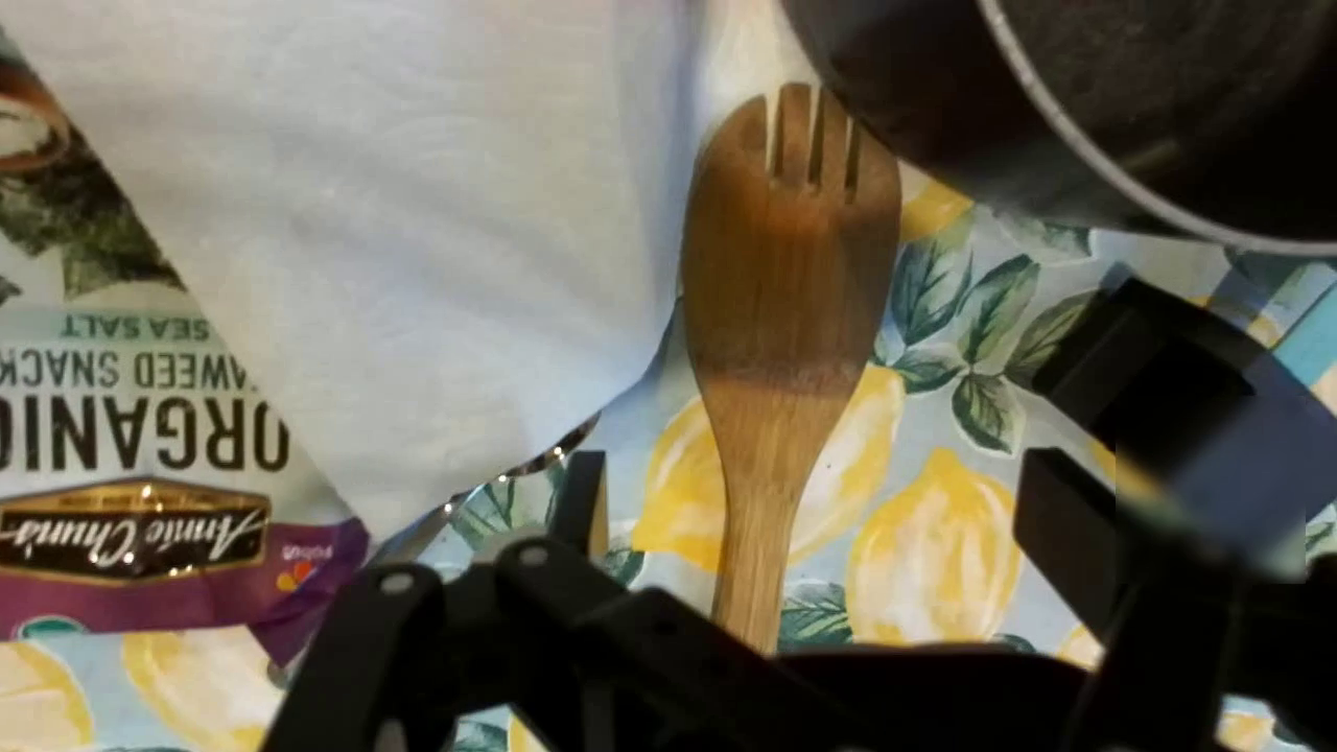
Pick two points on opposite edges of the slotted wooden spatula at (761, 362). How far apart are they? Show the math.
Real size ≈ 5.2 cm
Opposite edges: (688, 350), (859, 380)
Size in pixels = √((859 − 688)² + (380 − 350)²) = 174 px
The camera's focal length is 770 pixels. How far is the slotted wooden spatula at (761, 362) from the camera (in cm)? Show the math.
Distance = focal length × real size ÷ size in pixels = 770 × 5.2 ÷ 174 = 23.0 cm
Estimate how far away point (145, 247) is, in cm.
13.8
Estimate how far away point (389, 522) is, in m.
0.15
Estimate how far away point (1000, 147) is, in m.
0.15
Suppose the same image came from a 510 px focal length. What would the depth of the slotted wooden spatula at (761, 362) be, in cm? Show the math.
Distance = focal length × real size ÷ size in pixels = 510 × 5.2 ÷ 174 = 15.2 cm
